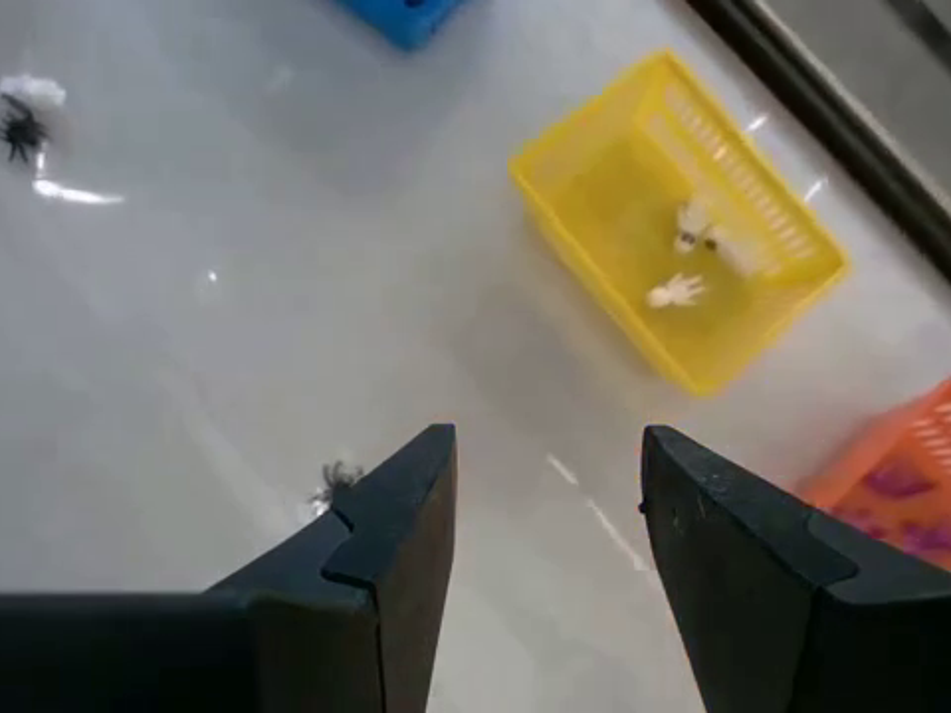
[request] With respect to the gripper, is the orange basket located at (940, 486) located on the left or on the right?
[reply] right
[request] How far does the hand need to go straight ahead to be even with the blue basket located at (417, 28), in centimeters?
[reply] 29 centimeters
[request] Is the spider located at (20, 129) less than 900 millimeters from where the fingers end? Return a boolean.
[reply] true
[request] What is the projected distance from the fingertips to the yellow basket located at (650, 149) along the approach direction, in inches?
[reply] 12 inches
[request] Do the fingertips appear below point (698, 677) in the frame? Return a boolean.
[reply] false
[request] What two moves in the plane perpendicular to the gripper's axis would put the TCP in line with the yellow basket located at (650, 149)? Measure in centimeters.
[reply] right 8 centimeters, then up 4 centimeters
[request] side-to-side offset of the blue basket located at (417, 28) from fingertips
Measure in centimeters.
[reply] left 6 centimeters
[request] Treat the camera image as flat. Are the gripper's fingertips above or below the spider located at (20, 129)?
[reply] below
